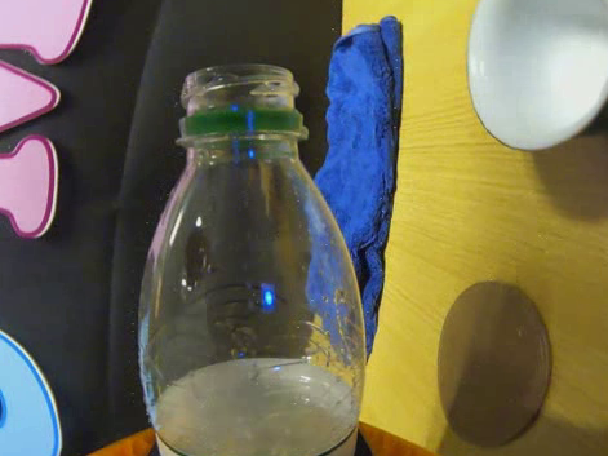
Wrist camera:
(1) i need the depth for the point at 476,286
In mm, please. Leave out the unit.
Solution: 202
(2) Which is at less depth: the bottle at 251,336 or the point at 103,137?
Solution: bottle at 251,336
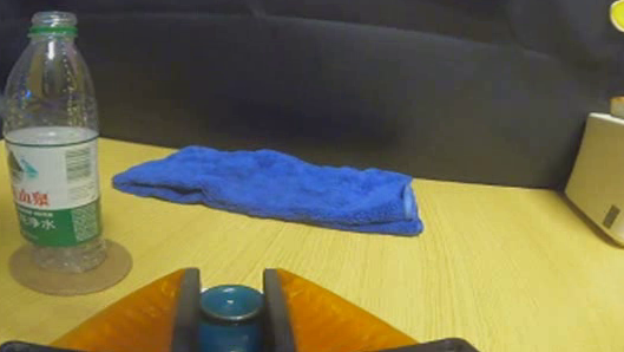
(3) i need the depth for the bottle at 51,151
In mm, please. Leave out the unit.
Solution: 159
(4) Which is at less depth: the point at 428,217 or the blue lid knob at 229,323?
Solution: blue lid knob at 229,323
